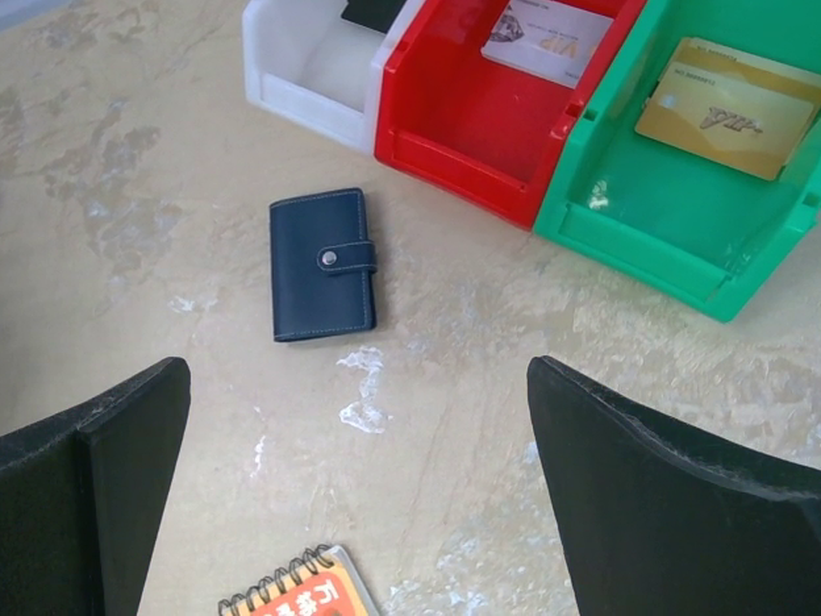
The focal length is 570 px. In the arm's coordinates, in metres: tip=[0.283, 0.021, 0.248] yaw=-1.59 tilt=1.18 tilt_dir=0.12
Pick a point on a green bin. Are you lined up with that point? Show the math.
Green bin: pixel (691, 224)
Going straight down, the gripper lands at: (476, 422)
Offset right in the picture ≈ 0.138 m
Offset up in the picture ≈ 0.118 m
Picture right, in the arm's axes = (cos(yaw), sin(yaw)) = (cos(-1.59), sin(-1.59)) = (-0.019, -1.000)
Picture up, in the arm's axes = (-sin(yaw), cos(yaw)) = (1.000, -0.019)
Move = offset right * picture right + offset up * picture up = 0.138 * (-0.019, -1.000) + 0.118 * (1.000, -0.019) = (0.115, -0.140) m
New position = tip + move = (0.283, 0.021) + (0.115, -0.140) = (0.398, -0.119) m
Length of the move = sqrt(0.115^2 + (-0.140)^2) = 0.181 m
Lined up (within 0.02 m)? 0.181 >= 0.02, so no
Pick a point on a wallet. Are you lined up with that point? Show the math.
Wallet: pixel (323, 250)
Going straight down, the gripper lands at: (476, 422)
Offset right in the picture ≈ -0.097 m
Offset up in the picture ≈ 0.117 m
Picture right, in the arm's axes = (cos(yaw), sin(yaw)) = (cos(-1.59), sin(-1.59)) = (-0.019, -1.000)
Picture up, in the arm's axes = (-sin(yaw), cos(yaw)) = (1.000, -0.019)
Move = offset right * picture right + offset up * picture up = -0.097 * (-0.019, -1.000) + 0.117 * (1.000, -0.019) = (0.119, 0.095) m
New position = tip + move = (0.283, 0.021) + (0.119, 0.095) = (0.402, 0.116) m
Length of the move = sqrt(0.119^2 + 0.095^2) = 0.152 m
Lined up (within 0.02 m)? 0.152 >= 0.02, so no
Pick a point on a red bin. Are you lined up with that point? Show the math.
Red bin: pixel (478, 119)
Going straight down, the gripper lands at: (476, 422)
Offset right in the picture ≈ 0.013 m
Offset up in the picture ≈ 0.211 m
Picture right, in the arm's axes = (cos(yaw), sin(yaw)) = (cos(-1.59), sin(-1.59)) = (-0.019, -1.000)
Picture up, in the arm's axes = (-sin(yaw), cos(yaw)) = (1.000, -0.019)
Move = offset right * picture right + offset up * picture up = 0.013 * (-0.019, -1.000) + 0.211 * (1.000, -0.019) = (0.211, -0.017) m
New position = tip + move = (0.283, 0.021) + (0.211, -0.017) = (0.494, 0.004) m
Length of the move = sqrt(0.211^2 + (-0.017)^2) = 0.212 m
Lined up (within 0.02 m)? 0.212 >= 0.02, so no
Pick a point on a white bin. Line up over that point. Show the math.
White bin: pixel (316, 57)
Going straight down, the gripper lands at: (476, 422)
Offset right in the picture ≈ -0.113 m
Offset up in the picture ≈ 0.290 m
Picture right, in the arm's axes = (cos(yaw), sin(yaw)) = (cos(-1.59), sin(-1.59)) = (-0.019, -1.000)
Picture up, in the arm's axes = (-sin(yaw), cos(yaw)) = (1.000, -0.019)
Move = offset right * picture right + offset up * picture up = -0.113 * (-0.019, -1.000) + 0.290 * (1.000, -0.019) = (0.292, 0.107) m
New position = tip + move = (0.283, 0.021) + (0.292, 0.107) = (0.575, 0.128) m
Length of the move = sqrt(0.292^2 + 0.107^2) = 0.311 m
Already lined up (within 0.02 m)? 0.311 >= 0.02, so no
